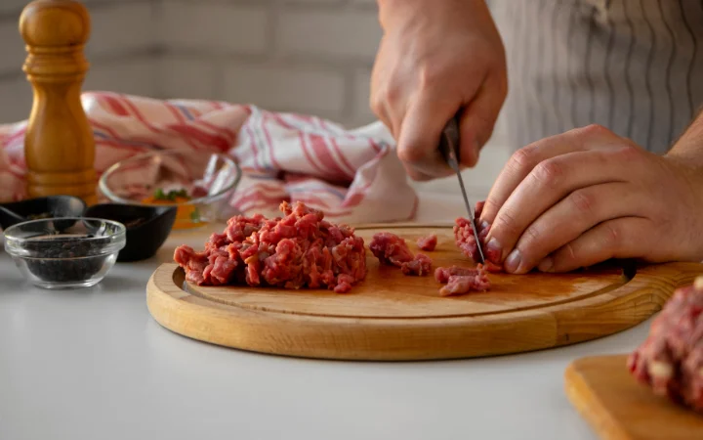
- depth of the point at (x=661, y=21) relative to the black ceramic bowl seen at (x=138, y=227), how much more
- 18.1 cm
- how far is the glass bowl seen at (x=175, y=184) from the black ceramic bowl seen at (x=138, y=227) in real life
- 18.1 cm
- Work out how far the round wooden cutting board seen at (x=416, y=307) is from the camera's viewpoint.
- 82.6 cm
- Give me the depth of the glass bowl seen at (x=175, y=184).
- 115.4 cm
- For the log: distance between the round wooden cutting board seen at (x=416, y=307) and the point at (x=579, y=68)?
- 46.3 cm
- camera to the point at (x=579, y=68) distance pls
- 122.9 cm
